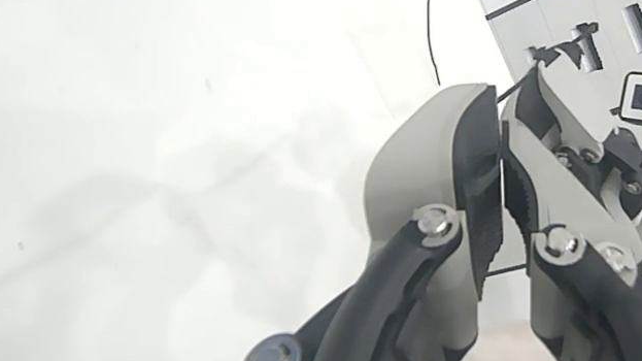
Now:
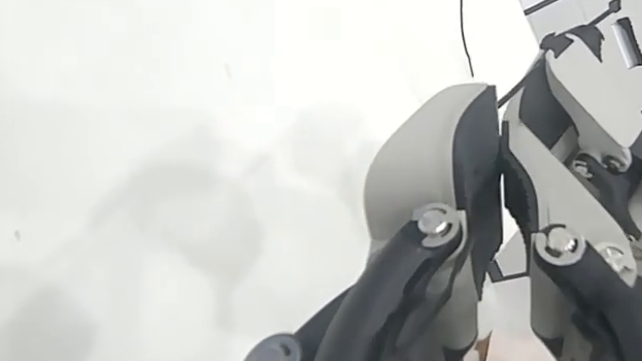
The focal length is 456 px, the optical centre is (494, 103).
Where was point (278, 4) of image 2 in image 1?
[248, 15]
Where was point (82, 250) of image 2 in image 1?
[65, 257]
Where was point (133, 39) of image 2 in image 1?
[108, 53]
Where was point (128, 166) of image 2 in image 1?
[106, 176]
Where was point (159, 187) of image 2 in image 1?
[136, 195]
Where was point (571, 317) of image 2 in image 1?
on the gripper
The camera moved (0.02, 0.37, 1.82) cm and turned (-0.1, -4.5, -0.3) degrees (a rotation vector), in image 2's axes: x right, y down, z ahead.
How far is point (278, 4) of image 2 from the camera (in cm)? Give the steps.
In image 1: (248, 15)
Lens distortion: small
Corrected for the turn = (248, 15) rotated by (0.1, 4.5, 0.3) degrees = (293, 16)
Disparity in x = 293 - 278 = 15 px
Pixels from centre = 293 - 494 = -201 px
Depth = (focal length * move right - pixels from centre * move ahead) / disparity = (456 * 0.02 - (-201) * 1.82) / 15 = (9.12 - (-365.82)) / 15 = 374.94 / 15 = 25.0 cm
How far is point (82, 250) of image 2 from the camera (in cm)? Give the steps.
In image 1: (65, 257)
Lens distortion: small
Corrected for the turn = (65, 257) rotated by (0.1, 4.5, 0.3) degrees = (127, 244)
Disparity in x = 127 - 82 = 45 px
Pixels from centre = 127 - 494 = -367 px
Depth = (focal length * move right - pixels from centre * move ahead) / disparity = (456 * 0.02 - (-367) * 1.82) / 45 = (9.12 - (-667.94)) / 45 = 677.06 / 45 = 15.0 cm
